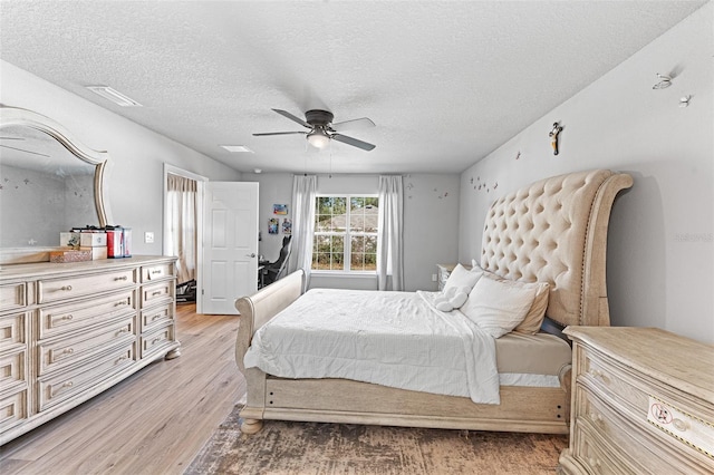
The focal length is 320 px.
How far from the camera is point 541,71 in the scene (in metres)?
2.05

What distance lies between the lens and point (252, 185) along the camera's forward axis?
4762mm

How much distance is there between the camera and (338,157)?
14.9 feet

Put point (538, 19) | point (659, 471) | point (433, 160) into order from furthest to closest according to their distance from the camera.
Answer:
point (433, 160) → point (538, 19) → point (659, 471)

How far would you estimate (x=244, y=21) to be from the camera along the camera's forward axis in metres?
1.61

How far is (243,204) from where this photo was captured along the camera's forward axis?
4.77 metres

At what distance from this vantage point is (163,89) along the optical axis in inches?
95.7

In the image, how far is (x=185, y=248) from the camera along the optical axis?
18.9 ft

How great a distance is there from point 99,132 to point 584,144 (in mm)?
3902

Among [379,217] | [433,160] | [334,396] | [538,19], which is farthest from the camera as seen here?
[379,217]

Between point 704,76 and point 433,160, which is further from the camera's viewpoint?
point 433,160

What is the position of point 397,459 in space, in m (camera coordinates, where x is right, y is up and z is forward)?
(0.23, -1.24, 1.77)

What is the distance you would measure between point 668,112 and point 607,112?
1.53 feet

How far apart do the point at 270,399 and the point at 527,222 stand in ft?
7.54

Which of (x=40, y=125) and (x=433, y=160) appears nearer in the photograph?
(x=40, y=125)

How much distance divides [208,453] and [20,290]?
1.41 m

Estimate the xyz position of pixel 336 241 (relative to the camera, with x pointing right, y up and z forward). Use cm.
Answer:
(-39, -7, 601)

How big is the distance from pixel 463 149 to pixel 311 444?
11.6 ft

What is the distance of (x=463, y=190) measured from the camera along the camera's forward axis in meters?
5.36

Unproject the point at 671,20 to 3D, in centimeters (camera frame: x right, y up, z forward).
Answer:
(150, 104, 153)

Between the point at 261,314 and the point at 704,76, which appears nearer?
the point at 704,76

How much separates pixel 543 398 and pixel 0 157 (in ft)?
12.4

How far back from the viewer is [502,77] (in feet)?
7.03
